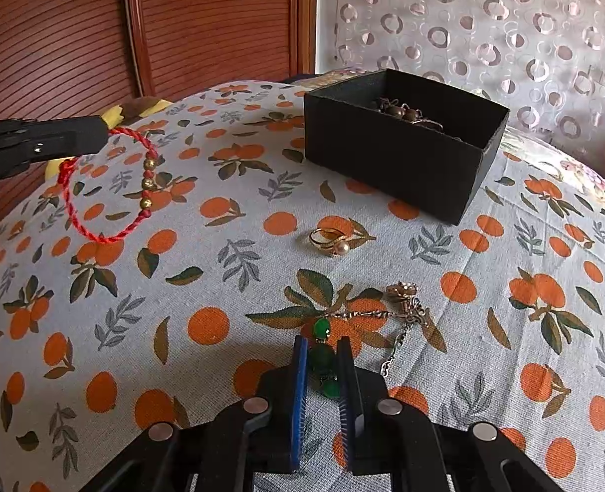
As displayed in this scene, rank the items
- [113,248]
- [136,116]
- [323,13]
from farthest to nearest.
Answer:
[323,13] → [136,116] → [113,248]

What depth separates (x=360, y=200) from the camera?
0.201 metres

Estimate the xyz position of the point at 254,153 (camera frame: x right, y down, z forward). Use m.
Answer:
(-0.041, -0.078, 0.251)

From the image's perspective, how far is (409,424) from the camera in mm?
65

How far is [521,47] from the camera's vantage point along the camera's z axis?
1167 mm

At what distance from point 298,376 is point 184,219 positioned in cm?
14.3

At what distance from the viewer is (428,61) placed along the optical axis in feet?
5.258

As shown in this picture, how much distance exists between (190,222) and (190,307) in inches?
2.65

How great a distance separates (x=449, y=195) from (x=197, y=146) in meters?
0.221

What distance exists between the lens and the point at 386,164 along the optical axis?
0.189 m

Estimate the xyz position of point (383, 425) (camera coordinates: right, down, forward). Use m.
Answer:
(0.021, 0.047, 0.069)

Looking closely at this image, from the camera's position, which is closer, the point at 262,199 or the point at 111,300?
the point at 111,300

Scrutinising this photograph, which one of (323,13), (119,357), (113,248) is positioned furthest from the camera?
(323,13)

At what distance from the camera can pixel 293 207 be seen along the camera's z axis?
197mm

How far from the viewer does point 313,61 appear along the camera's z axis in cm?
203.4

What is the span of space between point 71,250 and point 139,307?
0.319ft

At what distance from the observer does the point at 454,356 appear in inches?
4.79

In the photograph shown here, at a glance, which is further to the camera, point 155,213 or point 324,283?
point 155,213

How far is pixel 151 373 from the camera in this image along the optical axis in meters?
0.121

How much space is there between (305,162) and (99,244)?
6.57 inches

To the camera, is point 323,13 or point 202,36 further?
point 323,13

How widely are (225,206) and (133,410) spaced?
0.450ft

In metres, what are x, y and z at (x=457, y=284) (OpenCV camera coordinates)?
(0.083, 0.020, 0.150)
